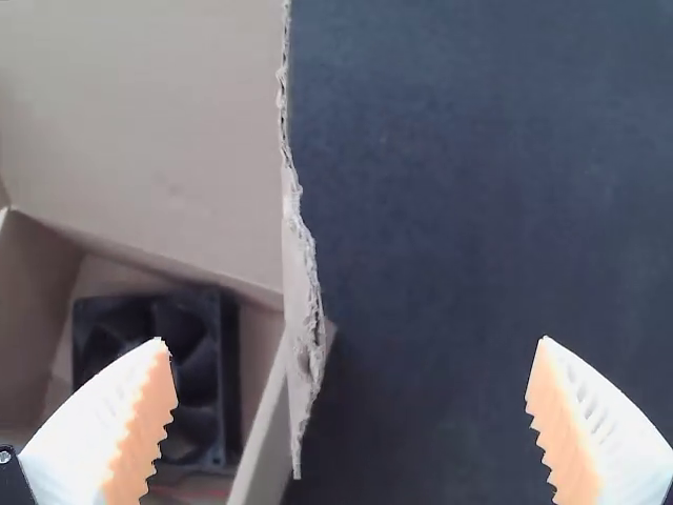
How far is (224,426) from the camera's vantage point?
0.271 m

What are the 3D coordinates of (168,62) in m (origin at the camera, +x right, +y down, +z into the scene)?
(-0.054, -0.062, 0.161)

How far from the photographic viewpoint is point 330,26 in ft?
1.191

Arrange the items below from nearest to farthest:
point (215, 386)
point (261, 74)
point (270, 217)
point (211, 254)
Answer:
1. point (261, 74)
2. point (270, 217)
3. point (211, 254)
4. point (215, 386)

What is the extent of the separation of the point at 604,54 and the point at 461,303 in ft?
0.673

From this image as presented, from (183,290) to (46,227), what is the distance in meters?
0.092

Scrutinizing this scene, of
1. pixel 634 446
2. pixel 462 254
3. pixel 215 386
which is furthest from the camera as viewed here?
pixel 462 254

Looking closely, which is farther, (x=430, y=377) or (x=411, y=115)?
(x=411, y=115)

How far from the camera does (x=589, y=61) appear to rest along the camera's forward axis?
0.336 m

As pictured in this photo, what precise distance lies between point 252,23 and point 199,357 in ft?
0.610

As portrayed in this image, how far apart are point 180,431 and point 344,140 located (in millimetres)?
191

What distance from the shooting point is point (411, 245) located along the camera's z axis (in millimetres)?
317

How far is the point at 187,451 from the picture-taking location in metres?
0.278

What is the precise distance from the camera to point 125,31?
155 millimetres

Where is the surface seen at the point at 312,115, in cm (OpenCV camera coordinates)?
(-1.9, -9.2, 34.5)

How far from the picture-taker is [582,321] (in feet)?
0.965

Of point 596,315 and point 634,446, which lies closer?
point 634,446

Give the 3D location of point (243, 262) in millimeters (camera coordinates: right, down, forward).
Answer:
(-39, -1, 222)

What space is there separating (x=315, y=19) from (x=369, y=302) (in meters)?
0.200

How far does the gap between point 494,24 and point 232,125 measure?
0.832 ft

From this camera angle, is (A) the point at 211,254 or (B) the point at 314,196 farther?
(B) the point at 314,196

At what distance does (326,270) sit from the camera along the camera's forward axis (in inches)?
12.55

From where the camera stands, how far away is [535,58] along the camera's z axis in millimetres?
340
